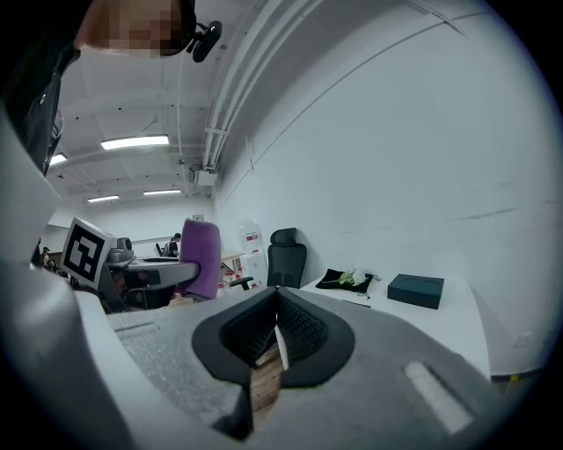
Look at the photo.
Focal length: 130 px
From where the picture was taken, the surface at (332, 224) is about 37 inches away.
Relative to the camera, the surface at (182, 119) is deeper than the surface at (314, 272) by 36 inches.
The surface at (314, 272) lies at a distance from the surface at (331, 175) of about 33 inches.
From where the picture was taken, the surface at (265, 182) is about 67 inches away.
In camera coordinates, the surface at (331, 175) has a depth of 36 inches.
